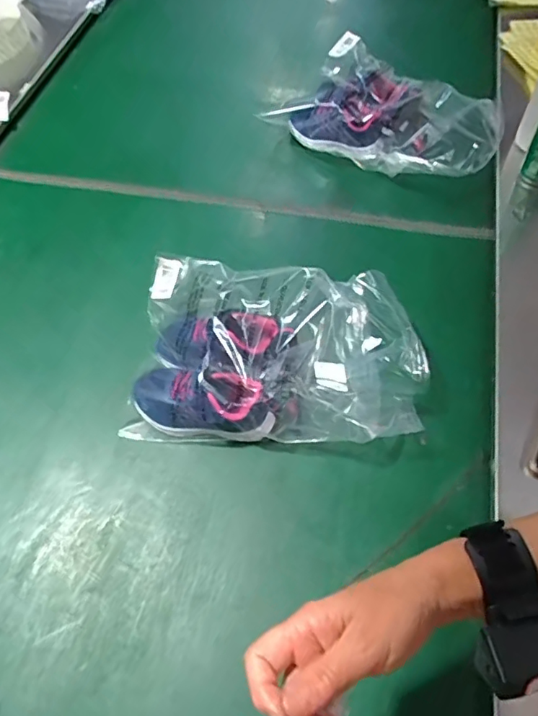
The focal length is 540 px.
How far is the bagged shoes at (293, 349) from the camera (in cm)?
59.7
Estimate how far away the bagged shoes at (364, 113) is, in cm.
81.5
